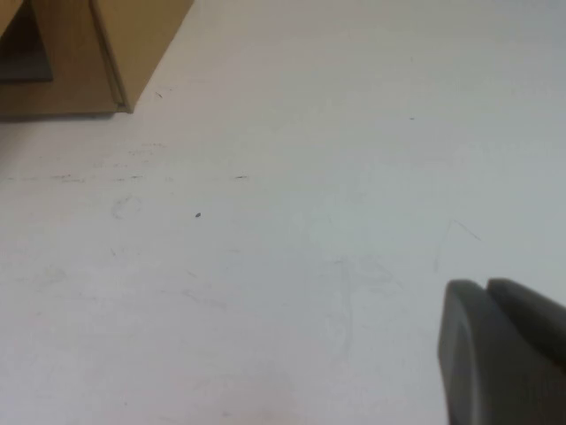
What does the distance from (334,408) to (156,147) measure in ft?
0.854

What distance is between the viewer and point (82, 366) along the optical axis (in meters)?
0.270

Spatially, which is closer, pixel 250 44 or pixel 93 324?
pixel 93 324

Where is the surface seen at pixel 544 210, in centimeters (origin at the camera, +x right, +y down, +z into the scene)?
(16.3, -0.8, 32.7)

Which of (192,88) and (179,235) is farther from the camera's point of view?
(192,88)

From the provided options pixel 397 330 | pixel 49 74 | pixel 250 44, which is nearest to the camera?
pixel 397 330

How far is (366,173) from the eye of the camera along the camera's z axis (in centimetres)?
37.1

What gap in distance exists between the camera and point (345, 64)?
1.655 ft

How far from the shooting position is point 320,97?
458mm

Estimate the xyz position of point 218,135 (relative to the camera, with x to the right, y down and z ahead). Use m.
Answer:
(-0.045, -0.071, 0.427)

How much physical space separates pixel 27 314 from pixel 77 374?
0.189 ft

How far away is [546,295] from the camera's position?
27.7 centimetres

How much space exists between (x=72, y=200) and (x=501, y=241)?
0.282 metres

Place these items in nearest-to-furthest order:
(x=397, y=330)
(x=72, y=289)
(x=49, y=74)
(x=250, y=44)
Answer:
(x=397, y=330) → (x=72, y=289) → (x=49, y=74) → (x=250, y=44)

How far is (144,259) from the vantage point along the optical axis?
32.5 cm

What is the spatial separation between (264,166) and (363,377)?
0.185 m

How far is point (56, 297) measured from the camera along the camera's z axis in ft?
1.010

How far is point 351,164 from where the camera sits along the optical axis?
1.249 feet

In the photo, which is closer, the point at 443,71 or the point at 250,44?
the point at 443,71

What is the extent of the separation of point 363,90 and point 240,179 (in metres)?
0.155

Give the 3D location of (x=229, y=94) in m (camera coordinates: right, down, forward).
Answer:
(-0.041, -0.116, 0.478)

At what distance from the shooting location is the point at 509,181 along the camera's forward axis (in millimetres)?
350

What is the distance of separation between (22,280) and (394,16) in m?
0.460
